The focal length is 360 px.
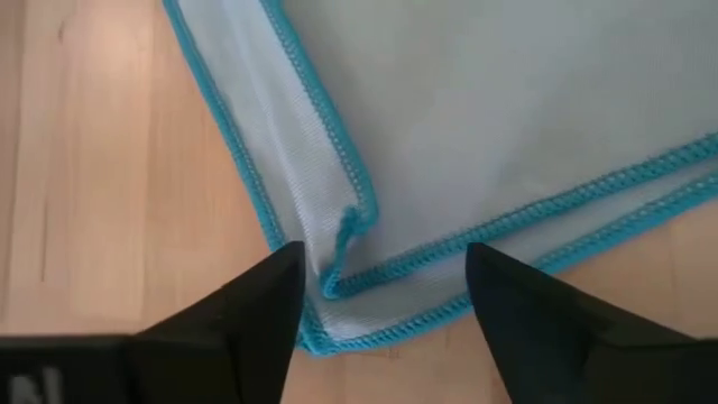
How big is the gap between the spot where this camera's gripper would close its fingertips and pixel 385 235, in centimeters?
1.4

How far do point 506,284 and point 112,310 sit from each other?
167 mm

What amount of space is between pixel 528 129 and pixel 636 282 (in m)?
0.050

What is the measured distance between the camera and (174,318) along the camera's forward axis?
0.207ft

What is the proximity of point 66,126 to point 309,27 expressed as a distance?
13.9 centimetres

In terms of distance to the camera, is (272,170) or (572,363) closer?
(572,363)

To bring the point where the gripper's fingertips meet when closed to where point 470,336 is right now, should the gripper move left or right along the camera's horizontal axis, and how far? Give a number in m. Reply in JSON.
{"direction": "right", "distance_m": 0.024}

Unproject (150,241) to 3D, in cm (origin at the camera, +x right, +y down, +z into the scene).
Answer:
(-9.0, 1.8, 15.8)

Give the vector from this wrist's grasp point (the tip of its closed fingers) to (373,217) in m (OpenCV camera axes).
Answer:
(-0.005, -0.013, 0.013)

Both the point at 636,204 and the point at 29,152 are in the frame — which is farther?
the point at 29,152

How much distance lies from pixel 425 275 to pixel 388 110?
5.6 cm

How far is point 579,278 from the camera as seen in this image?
0.101 meters

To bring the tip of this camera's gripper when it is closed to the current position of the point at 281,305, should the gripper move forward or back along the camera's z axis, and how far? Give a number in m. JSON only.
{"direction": "back", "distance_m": 0.028}

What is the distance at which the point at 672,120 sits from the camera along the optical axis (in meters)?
0.096

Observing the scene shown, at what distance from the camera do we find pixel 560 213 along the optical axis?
0.104 metres

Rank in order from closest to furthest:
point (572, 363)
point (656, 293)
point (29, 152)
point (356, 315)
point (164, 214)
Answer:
point (572, 363)
point (656, 293)
point (356, 315)
point (164, 214)
point (29, 152)

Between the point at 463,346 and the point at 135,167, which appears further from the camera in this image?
the point at 135,167

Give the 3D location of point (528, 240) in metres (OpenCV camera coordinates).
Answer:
(0.050, 0.012, 0.107)

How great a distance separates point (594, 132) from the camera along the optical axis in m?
0.103

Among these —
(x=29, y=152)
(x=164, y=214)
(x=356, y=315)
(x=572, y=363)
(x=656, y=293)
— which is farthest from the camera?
(x=29, y=152)

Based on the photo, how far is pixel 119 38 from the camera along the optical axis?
17.4 cm

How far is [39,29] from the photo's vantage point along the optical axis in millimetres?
196

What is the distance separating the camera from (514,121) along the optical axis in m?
0.110

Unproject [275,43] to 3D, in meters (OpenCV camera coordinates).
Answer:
(-0.032, -0.062, 0.142)

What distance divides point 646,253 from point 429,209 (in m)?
0.059

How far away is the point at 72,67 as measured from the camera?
0.184 meters

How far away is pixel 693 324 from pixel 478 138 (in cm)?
7.3
